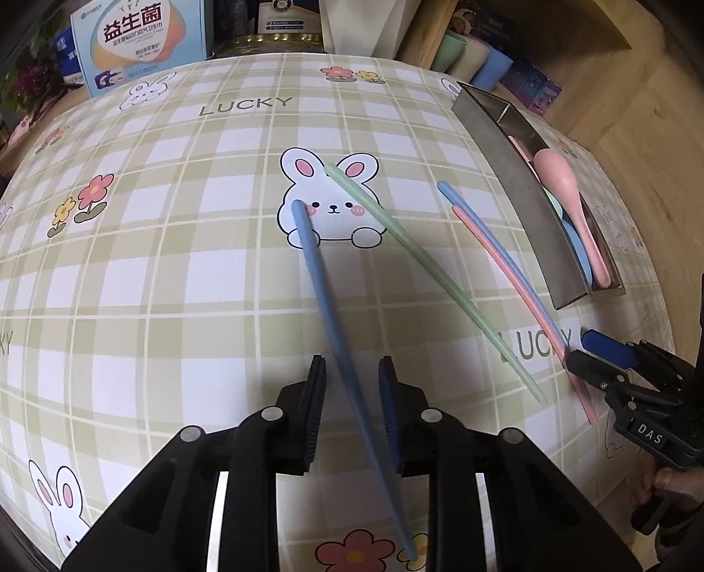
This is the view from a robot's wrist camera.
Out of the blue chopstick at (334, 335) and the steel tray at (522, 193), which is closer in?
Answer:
The blue chopstick.
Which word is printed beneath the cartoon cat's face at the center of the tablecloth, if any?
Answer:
None; it is a rabbit, not a cat.
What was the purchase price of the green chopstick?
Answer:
The photo cannot show its price.
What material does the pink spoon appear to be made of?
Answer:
It appears to be plastic.
